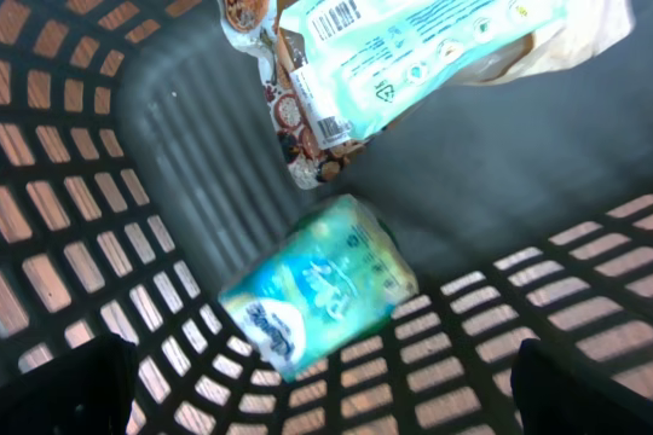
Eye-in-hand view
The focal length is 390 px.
Still short of the teal packet near x=324, y=290 after the jaws advance 5.3 inches straight ahead? Write 1 for yes and 0 for no.
0
